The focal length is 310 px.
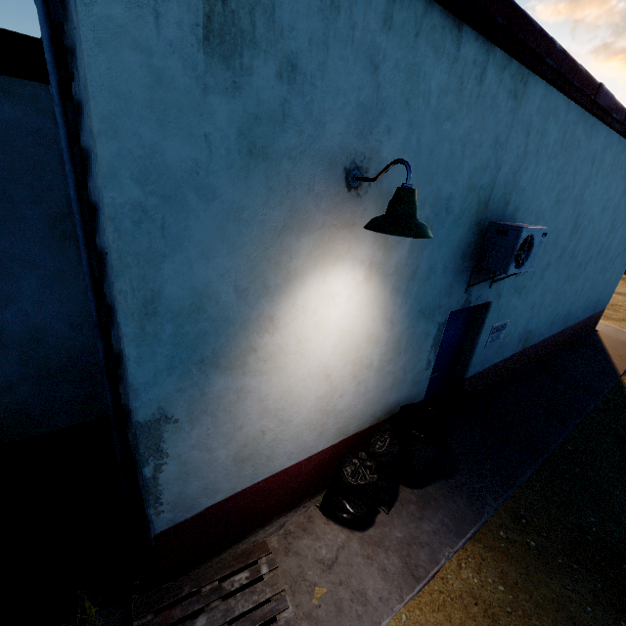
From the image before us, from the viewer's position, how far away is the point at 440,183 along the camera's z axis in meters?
2.98

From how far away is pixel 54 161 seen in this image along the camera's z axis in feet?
8.34

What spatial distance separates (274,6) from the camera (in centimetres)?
165

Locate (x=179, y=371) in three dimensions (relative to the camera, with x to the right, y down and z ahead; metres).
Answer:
(-0.91, 0.40, 2.13)

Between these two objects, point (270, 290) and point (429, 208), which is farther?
point (429, 208)

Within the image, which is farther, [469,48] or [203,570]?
[203,570]

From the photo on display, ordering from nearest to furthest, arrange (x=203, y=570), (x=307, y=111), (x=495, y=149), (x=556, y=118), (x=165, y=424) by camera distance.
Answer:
(x=307, y=111) < (x=165, y=424) < (x=203, y=570) < (x=495, y=149) < (x=556, y=118)

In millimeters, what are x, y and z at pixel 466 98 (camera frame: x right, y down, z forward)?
(1342, -1882, 2744)

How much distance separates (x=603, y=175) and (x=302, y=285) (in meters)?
6.37

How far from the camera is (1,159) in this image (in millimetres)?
2369

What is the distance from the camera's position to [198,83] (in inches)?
62.2

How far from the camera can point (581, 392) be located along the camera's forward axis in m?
6.75

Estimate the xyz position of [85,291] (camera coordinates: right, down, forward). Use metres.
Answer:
(-2.18, -0.20, 3.01)

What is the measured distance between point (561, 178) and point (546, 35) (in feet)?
7.28

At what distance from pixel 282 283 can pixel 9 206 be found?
2.27 metres

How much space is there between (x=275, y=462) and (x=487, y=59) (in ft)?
13.7

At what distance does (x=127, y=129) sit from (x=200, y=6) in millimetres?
670

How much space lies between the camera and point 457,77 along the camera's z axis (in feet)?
8.50

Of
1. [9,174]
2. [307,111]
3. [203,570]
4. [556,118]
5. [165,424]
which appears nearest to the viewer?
[307,111]

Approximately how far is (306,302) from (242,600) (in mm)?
2655

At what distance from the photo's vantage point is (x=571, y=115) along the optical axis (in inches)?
157

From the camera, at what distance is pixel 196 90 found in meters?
1.59
